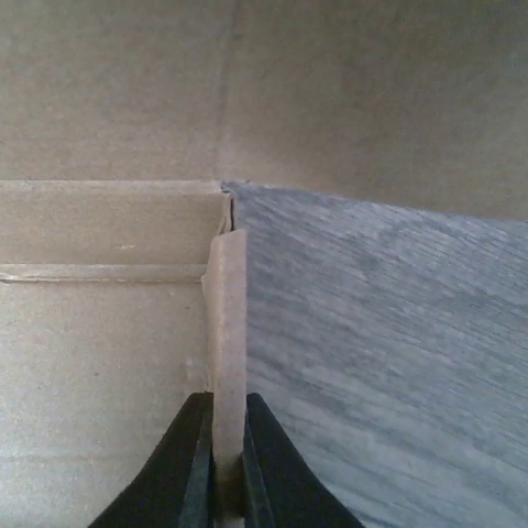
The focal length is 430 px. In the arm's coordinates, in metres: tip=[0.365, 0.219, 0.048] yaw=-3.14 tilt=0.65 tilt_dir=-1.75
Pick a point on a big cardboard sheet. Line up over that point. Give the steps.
Big cardboard sheet: pixel (24, 393)
Going straight down, the gripper lands at: (223, 418)
Gap right in the picture ≈ -0.051 m
Gap up in the picture ≈ 0.003 m
Picture right, in the arm's axes = (cos(yaw), sin(yaw)) = (cos(-3.14), sin(-3.14)) = (-1.000, -0.002)
Picture up, in the arm's axes = (-sin(yaw), cos(yaw)) = (0.002, -1.000)
Move = gap right × picture right + gap up × picture up = -0.051 × (-1.000, -0.002) + 0.003 × (0.002, -1.000) = (0.051, -0.003) m
Target = tip + move = (0.365, 0.219) + (0.051, -0.003) = (0.416, 0.216) m
Distance to move = √(0.051² + (-0.003)²) = 0.051 m
Lined up before the move (within 0.02 m)? 0.051 ≥ 0.02, so no
